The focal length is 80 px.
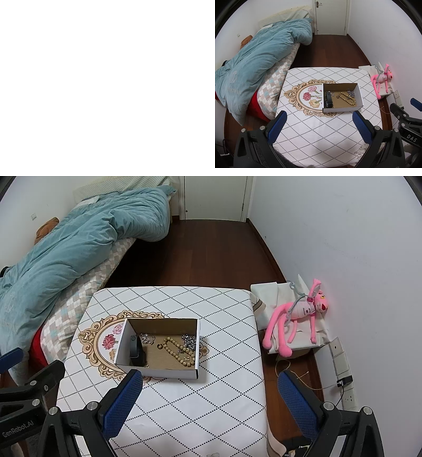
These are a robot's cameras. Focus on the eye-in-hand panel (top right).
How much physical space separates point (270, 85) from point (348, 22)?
2.38m

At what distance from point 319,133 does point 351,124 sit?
15.6 cm

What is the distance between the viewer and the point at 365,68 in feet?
2.75

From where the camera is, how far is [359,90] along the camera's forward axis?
0.34 meters

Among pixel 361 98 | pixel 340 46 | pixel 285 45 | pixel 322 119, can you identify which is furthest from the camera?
pixel 340 46

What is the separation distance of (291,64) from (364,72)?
580 mm

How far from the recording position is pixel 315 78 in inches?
18.84

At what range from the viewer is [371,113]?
0.34 meters

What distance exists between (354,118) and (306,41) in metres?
1.07

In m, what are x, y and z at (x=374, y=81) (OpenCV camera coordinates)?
(0.624, -0.075, 0.737)

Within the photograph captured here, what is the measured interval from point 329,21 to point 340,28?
372mm

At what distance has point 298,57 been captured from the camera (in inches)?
52.75

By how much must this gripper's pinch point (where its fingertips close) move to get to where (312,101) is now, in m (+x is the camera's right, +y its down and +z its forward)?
(-0.034, 0.036, 0.269)

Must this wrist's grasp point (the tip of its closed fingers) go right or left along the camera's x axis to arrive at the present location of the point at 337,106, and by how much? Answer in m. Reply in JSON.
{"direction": "right", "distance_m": 0.092}

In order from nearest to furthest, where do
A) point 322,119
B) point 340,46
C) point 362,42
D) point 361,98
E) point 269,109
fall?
point 361,98 < point 322,119 < point 269,109 < point 362,42 < point 340,46

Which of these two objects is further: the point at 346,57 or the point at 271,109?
the point at 346,57

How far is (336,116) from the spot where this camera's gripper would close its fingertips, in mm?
259

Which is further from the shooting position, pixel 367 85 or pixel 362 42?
pixel 362 42

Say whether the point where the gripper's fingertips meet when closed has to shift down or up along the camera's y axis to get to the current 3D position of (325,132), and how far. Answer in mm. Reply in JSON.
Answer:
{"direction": "down", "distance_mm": 164}

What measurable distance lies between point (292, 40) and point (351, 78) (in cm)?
61.4

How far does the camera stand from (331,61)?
1.25m

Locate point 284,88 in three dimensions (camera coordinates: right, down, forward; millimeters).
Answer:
(-210, 5, 447)

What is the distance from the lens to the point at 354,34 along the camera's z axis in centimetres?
147.9

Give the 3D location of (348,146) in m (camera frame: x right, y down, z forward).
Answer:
(0.133, 0.268, 0.269)

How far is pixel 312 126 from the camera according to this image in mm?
333

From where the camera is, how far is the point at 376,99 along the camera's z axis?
0.38 metres

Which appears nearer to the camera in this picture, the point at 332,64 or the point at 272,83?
the point at 272,83
